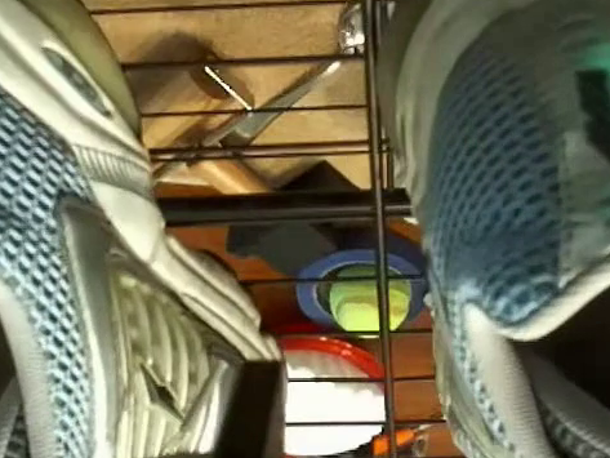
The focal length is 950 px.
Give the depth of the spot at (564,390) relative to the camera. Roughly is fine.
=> 9 in.
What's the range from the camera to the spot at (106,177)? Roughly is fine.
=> 10 in.
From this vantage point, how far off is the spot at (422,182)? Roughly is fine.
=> 9 in.
